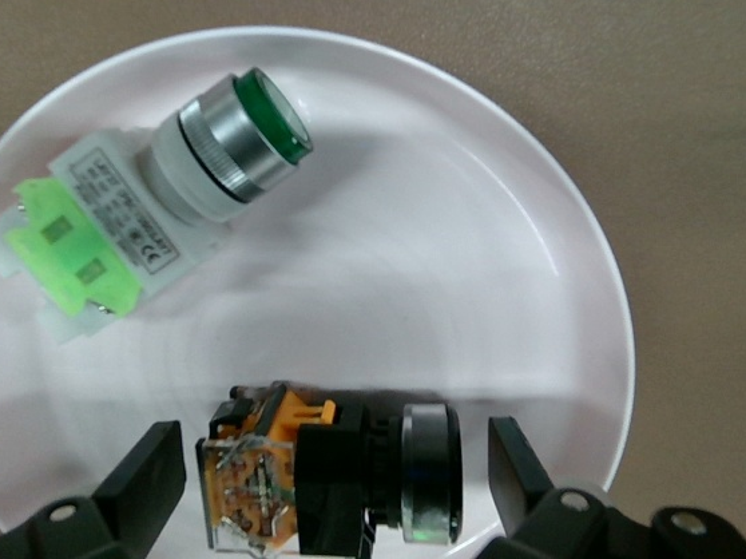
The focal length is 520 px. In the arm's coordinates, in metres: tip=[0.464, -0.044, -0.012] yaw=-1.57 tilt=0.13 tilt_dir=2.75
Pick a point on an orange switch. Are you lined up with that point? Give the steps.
Orange switch: at (328, 471)
Going straight down, the gripper lands at: (335, 428)
Gap right in the picture ≈ 0.002 m
Gap up in the picture ≈ 0.010 m, ignoring height (the point only appears below the landing spot because of the viewpoint)
Picture right, in the arm's axes = (cos(yaw), sin(yaw)) = (cos(-1.57), sin(-1.57)) = (0.001, -1.000)
Picture up, in the arm's axes = (-sin(yaw), cos(yaw)) = (1.000, 0.001)
Move = gap right · picture right + gap up · picture up = 0.002 · (0.001, -1.000) + 0.010 · (1.000, 0.001) = (0.010, -0.002) m
New position = tip + move = (0.464, -0.044) + (0.010, -0.002) = (0.474, -0.046) m
Distance to move = √(0.010² + (-0.002)²) = 0.010 m
Lined up (within 0.02 m)? 0.010 < 0.02, so yes
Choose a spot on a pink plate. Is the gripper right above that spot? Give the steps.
Pink plate: at (473, 252)
Going straight down, the gripper lands at: (335, 428)
Gap right in the picture ≈ 0.040 m
Gap up in the picture ≈ 0.060 m
Picture right, in the arm's axes = (cos(yaw), sin(yaw)) = (cos(-1.57), sin(-1.57)) = (0.001, -1.000)
Picture up, in the arm's axes = (-sin(yaw), cos(yaw)) = (1.000, 0.001)
Move = gap right · picture right + gap up · picture up = 0.040 · (0.001, -1.000) + 0.060 · (1.000, 0.001) = (0.060, -0.040) m
New position = tip + move = (0.464, -0.044) + (0.060, -0.040) = (0.524, -0.084) m
Distance to move = √(0.060² + (-0.040)²) = 0.072 m
Lined up (within 0.02 m)? 0.072 ≥ 0.02, so no
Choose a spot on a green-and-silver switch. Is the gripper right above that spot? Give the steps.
Green-and-silver switch: at (166, 211)
Going straight down, the gripper lands at: (335, 428)
Gap right in the picture ≈ -0.033 m
Gap up in the picture ≈ 0.076 m
Picture right, in the arm's axes = (cos(yaw), sin(yaw)) = (cos(-1.57), sin(-1.57)) = (0.001, -1.000)
Picture up, in the arm's axes = (-sin(yaw), cos(yaw)) = (1.000, 0.001)
Move = gap right · picture right + gap up · picture up = -0.033 · (0.001, -1.000) + 0.076 · (1.000, 0.001) = (0.076, 0.033) m
New position = tip + move = (0.464, -0.044) + (0.076, 0.033) = (0.540, -0.011) m
Distance to move = √(0.076² + 0.033²) = 0.083 m
Lined up (within 0.02 m)? 0.083 ≥ 0.02, so no
